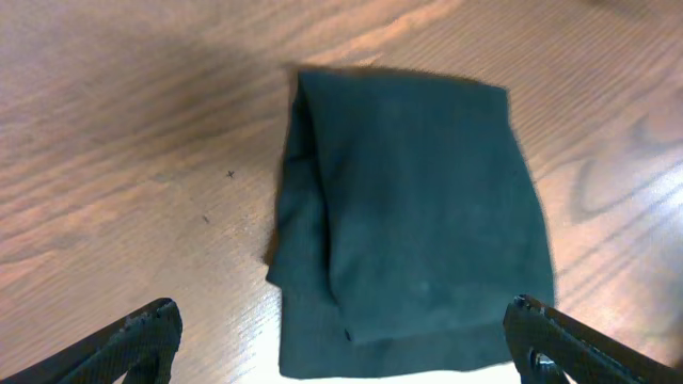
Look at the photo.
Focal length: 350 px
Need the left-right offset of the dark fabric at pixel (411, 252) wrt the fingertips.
right by 4.8 cm

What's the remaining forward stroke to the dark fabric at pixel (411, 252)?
13.2 cm

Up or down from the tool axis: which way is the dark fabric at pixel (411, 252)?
down

